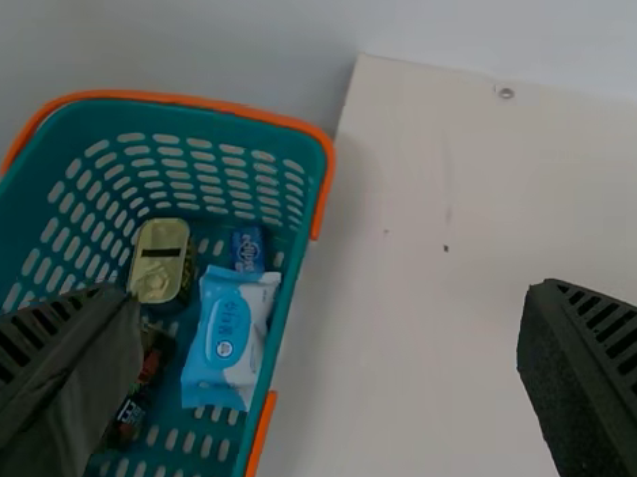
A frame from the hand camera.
i wonder if the gold tin at x=163, y=260 is wider than 3.3 centimeters
Yes

